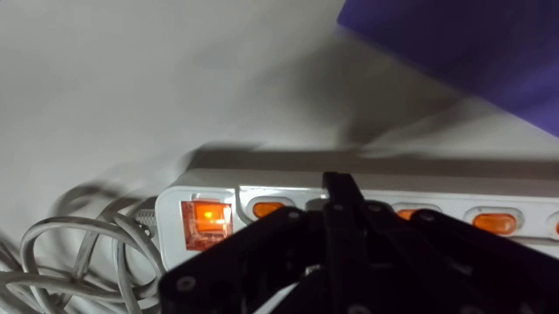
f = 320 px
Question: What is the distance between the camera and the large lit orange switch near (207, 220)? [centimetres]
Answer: about 20.3 cm

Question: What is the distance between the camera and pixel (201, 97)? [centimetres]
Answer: about 22.2 cm

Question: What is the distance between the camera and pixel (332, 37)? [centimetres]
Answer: about 20.0 cm

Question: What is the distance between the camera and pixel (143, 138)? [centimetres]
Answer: about 23.7 cm

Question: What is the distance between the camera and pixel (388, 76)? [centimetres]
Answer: about 20.2 cm

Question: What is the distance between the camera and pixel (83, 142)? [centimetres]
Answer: about 24.5 cm

